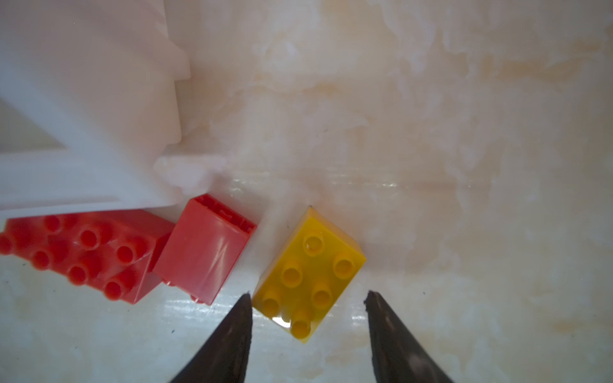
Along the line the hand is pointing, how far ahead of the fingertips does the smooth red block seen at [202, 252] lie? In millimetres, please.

Roughly 12 millimetres ahead of the tips.

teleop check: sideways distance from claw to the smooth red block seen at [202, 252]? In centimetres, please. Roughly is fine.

Best guess: 5 centimetres to the left.

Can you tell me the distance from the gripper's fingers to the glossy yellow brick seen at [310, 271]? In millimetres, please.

15 millimetres from the fingertips.

